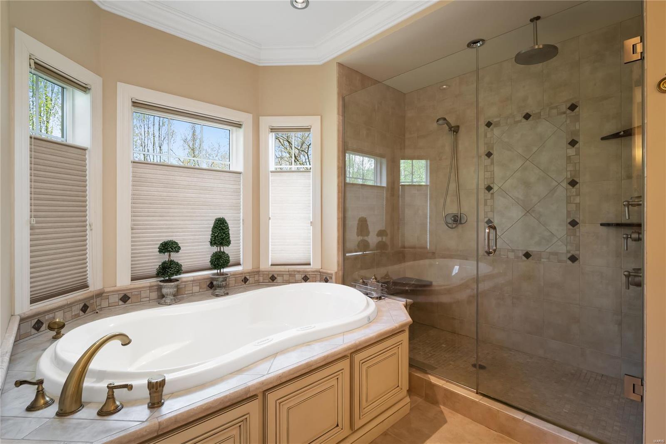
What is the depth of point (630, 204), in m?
1.676
